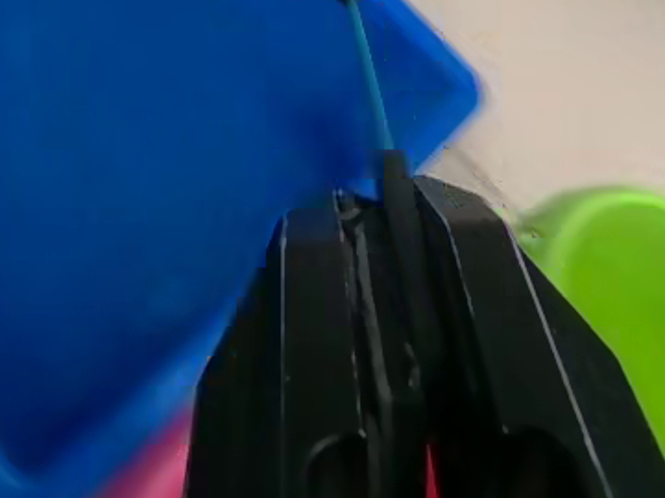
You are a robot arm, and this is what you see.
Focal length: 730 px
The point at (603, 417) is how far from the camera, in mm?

60 millimetres.

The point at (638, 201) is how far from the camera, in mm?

227 millimetres.

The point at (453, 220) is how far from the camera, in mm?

75 millimetres.

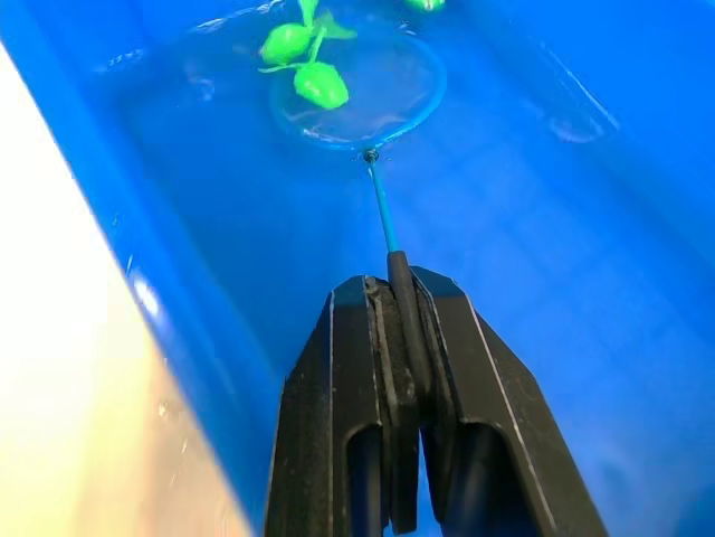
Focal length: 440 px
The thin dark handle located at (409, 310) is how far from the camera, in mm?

74 millimetres.

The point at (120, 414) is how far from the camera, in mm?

152 millimetres.

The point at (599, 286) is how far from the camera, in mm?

161 millimetres.

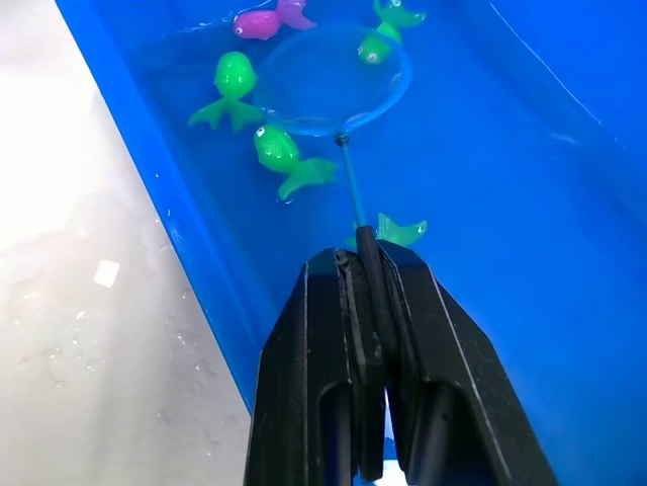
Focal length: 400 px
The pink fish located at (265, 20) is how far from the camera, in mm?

184 millimetres.

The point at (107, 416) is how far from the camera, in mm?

162 millimetres.

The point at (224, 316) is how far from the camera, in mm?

106 millimetres.

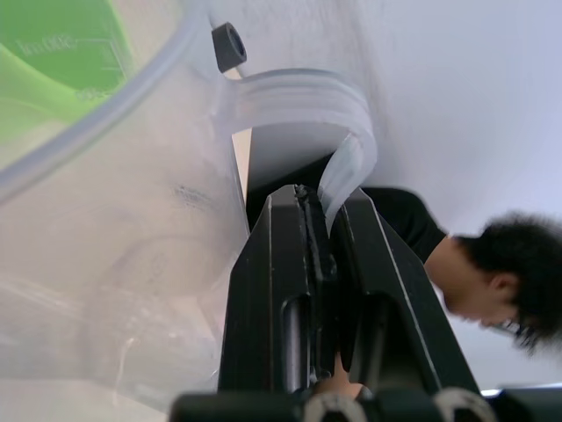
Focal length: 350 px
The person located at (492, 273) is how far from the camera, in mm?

738 millimetres.

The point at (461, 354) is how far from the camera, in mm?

60 millimetres.

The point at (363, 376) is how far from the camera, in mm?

64 millimetres.

